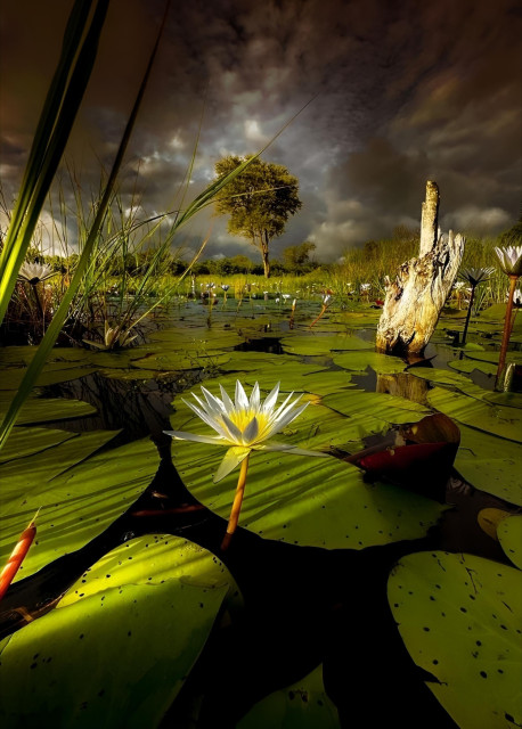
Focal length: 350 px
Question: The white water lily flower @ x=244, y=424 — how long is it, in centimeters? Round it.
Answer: 15

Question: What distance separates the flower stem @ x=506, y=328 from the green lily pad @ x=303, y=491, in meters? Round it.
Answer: 0.52

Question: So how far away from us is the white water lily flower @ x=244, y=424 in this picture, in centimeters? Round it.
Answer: 33

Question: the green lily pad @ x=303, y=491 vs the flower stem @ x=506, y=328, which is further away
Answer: flower stem

